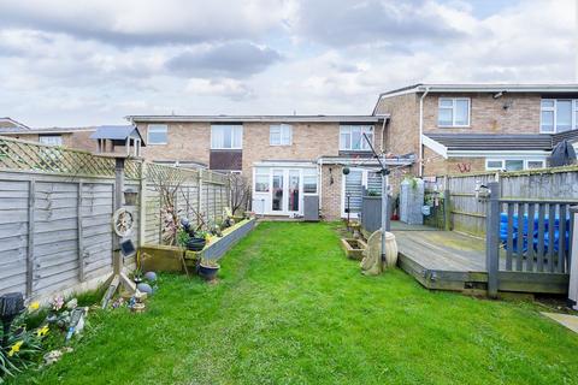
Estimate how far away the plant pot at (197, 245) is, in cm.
569.1
